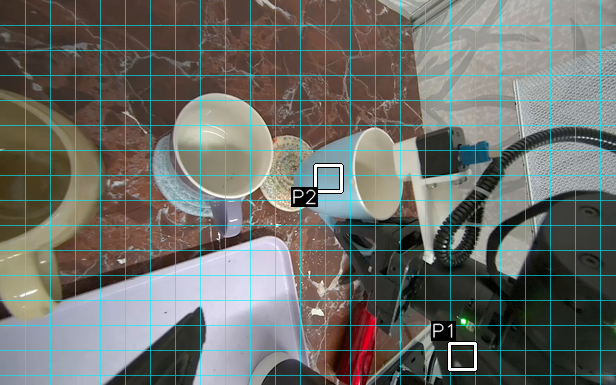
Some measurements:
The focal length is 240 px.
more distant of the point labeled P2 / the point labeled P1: the point labeled P2
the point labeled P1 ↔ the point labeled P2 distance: 16.7 centimetres
